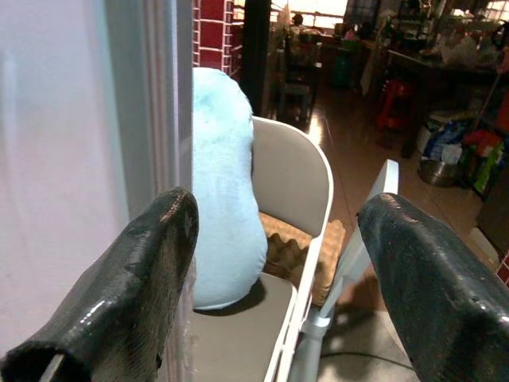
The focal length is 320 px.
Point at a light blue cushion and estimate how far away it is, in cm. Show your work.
Location: (231, 252)
Endpoints: (227, 76), (231, 303)
Span in pixels = √((231 - 227)² + (303 - 76)²) = 227 px
Actual span ≈ 38.7 cm
Depth = focal length · actual span / span in pixels = 320 · 38.7 / 227 = 54.6 cm
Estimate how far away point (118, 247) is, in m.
0.067
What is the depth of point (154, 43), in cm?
13.1
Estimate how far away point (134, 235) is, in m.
0.070
